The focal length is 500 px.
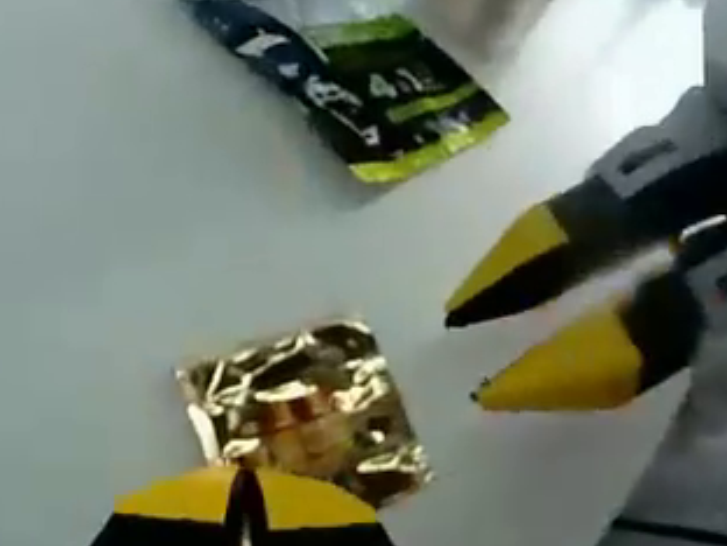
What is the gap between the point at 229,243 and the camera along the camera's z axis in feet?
0.540

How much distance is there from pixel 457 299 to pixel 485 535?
0.080 metres

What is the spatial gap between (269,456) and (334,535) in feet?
0.195

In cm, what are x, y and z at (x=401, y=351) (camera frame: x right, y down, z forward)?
(1.4, 2.7, 16.8)

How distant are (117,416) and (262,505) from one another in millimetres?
64

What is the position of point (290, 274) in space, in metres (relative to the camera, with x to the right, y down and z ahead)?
(-0.025, 0.000, 0.167)

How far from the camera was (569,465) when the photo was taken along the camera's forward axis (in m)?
0.169

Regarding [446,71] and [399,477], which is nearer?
[399,477]

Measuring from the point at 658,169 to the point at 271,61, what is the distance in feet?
0.552

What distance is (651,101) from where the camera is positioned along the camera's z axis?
1.183 feet

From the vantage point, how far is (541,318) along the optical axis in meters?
0.197

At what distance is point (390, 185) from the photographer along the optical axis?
20.2 centimetres

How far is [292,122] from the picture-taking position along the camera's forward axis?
20.2cm

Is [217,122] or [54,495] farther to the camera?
[217,122]

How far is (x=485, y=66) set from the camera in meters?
0.277

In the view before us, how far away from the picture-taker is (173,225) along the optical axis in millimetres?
161

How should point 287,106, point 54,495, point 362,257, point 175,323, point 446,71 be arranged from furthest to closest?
point 446,71 → point 287,106 → point 362,257 → point 175,323 → point 54,495

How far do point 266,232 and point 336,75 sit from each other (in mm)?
92

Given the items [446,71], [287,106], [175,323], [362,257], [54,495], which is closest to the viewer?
[54,495]

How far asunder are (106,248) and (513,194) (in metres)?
0.179

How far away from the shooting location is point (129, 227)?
0.154m

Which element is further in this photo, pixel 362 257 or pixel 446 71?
pixel 446 71

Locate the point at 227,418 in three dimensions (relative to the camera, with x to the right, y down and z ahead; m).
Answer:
(-0.038, 0.043, 0.135)
